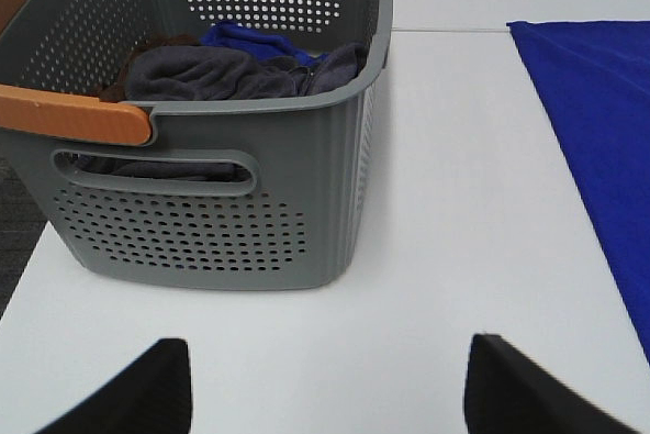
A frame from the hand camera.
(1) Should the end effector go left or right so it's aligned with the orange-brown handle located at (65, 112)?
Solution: Left.
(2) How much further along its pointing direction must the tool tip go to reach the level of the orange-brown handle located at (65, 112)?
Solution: Approximately 7.3 in.
